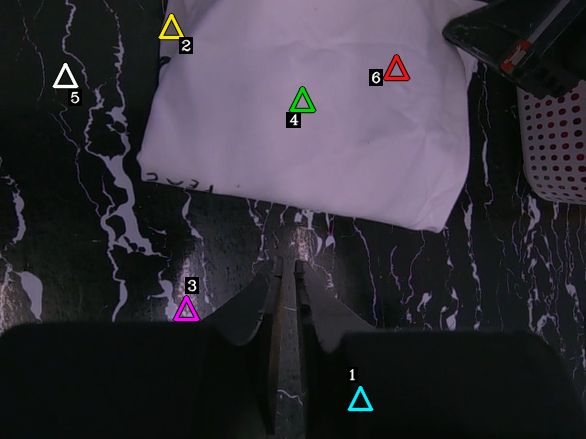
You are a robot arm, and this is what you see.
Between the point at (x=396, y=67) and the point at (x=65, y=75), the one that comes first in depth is the point at (x=65, y=75).
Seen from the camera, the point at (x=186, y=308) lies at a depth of 23.1 cm.
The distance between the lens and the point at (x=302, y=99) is 21.0 cm.
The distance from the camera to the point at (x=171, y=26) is 22.0 cm.
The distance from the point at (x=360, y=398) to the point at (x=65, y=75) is 23.0 cm.
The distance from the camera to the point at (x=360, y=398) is 4.1 cm.
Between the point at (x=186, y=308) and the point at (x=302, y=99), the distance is 14.9 cm.
